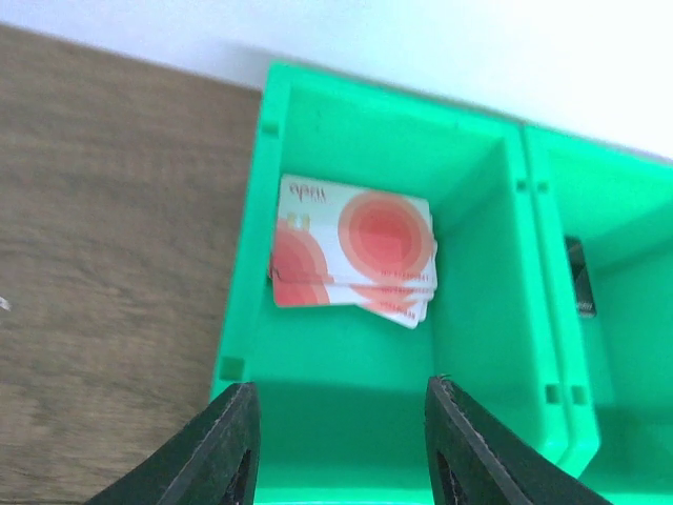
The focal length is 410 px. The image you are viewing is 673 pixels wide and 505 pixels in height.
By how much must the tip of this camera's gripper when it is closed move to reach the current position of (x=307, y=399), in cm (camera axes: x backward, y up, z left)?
(-10.2, -3.4, 1.7)

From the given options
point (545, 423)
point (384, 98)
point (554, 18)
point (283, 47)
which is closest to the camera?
point (545, 423)

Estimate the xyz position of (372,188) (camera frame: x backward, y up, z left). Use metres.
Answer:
(-0.229, 0.037, -0.018)

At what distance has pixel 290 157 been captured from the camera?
207 mm

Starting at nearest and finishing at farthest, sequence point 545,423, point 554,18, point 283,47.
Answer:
point 545,423, point 554,18, point 283,47

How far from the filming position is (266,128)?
0.522ft

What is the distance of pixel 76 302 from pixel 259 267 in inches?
4.12

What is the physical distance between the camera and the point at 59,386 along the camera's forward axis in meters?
0.172

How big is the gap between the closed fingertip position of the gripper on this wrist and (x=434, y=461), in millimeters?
23

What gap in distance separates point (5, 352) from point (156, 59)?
0.581ft

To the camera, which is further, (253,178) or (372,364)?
(372,364)

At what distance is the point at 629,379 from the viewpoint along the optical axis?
247 mm

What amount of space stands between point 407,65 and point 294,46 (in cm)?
6.6

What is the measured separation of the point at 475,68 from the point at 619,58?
0.253 feet

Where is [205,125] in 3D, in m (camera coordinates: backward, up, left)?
(-0.238, 0.076, 0.078)

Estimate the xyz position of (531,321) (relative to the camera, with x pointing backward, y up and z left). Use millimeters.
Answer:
(-162, -26, -75)

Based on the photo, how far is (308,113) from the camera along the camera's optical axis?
7.12 inches

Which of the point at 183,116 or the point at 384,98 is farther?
the point at 183,116

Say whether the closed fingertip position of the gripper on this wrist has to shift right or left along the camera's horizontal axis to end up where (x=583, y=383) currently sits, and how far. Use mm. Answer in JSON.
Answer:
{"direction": "right", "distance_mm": 90}

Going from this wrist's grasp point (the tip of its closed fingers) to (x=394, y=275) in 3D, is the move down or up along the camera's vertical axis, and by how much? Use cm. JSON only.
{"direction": "up", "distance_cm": 2.5}

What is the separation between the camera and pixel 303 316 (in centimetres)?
21.2

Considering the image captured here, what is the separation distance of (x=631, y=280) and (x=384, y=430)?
0.606 ft

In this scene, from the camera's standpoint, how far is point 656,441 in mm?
229

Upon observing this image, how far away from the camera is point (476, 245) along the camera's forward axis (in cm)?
20.5

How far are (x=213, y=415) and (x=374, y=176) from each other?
16.6cm

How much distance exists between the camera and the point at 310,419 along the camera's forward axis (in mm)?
194

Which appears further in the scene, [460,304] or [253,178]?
[460,304]
